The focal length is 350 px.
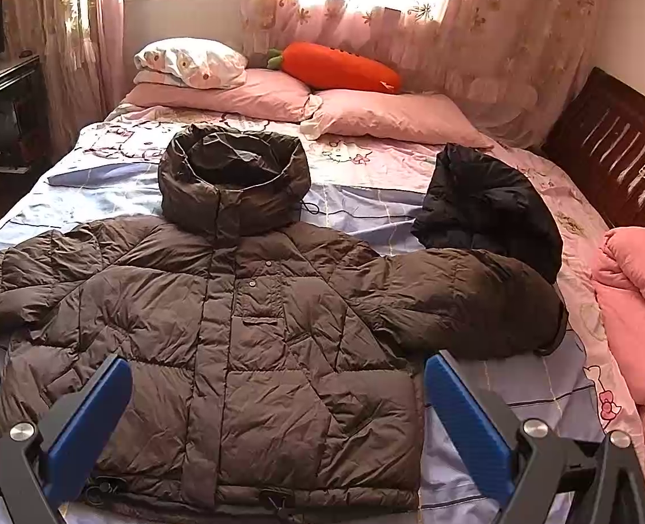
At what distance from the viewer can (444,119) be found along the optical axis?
1.214 metres

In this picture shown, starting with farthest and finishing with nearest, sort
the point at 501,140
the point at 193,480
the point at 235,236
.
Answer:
the point at 501,140, the point at 235,236, the point at 193,480

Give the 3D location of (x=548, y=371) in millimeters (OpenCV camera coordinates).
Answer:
(442, 209, 557)

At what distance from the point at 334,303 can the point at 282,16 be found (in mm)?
1218

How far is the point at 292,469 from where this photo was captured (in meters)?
0.368

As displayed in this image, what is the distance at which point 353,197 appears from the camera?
84.2 centimetres

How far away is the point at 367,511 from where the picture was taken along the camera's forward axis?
35.5cm

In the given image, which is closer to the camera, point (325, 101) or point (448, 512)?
point (448, 512)

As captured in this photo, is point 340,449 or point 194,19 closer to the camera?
point 340,449

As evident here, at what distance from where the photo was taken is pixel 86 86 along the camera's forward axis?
119.3cm

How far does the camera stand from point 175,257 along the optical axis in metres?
0.560

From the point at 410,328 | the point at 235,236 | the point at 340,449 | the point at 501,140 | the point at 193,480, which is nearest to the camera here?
the point at 193,480

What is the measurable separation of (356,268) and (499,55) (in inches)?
51.91

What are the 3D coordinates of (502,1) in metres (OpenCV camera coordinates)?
(0.805, -1.080, 1.045)

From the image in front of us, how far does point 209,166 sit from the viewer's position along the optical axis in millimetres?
679

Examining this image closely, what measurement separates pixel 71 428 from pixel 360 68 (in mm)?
1446

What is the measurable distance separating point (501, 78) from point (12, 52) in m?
2.452

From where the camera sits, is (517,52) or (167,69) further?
(517,52)

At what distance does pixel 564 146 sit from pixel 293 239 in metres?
1.540

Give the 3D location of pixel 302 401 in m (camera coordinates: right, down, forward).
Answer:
(-0.023, 0.182, 0.436)

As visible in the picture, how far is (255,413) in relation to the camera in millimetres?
412

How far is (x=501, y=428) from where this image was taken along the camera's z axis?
0.262 feet

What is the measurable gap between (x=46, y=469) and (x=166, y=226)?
0.607m
